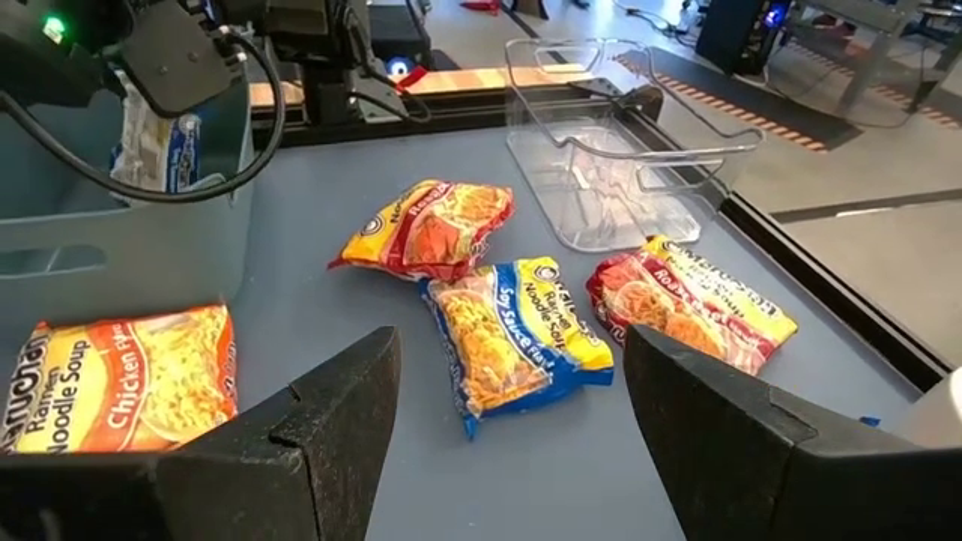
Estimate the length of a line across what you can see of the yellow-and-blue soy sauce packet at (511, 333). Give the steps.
Physical size ≈ 9.1 cm
Edges: (450, 358), (573, 309)
Size in pixels = √((573 − 450)² + (358 − 309)²) = 132 px
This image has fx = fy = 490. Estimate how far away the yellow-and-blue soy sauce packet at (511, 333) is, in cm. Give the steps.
Distance = focal length × physical size ÷ size in pixels = 490 × 9.1 ÷ 132 = 33.8 cm
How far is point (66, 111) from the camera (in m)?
0.427
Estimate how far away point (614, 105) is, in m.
0.636
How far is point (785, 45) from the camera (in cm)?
328.5
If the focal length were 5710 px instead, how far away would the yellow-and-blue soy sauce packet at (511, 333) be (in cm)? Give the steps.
Distance = focal length × physical size ÷ size in pixels = 5710 × 9.1 ÷ 132 = 393.6 cm
